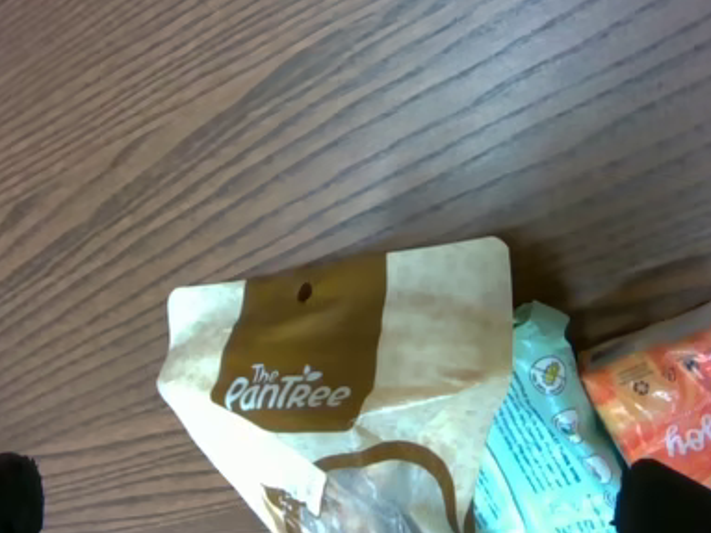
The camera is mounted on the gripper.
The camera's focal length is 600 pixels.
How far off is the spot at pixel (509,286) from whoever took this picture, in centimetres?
18.7
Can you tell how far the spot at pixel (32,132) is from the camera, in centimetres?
27.1
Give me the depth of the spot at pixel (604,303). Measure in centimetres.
21.6
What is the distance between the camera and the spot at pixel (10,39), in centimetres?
26.3
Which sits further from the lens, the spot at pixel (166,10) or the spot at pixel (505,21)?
spot at pixel (166,10)
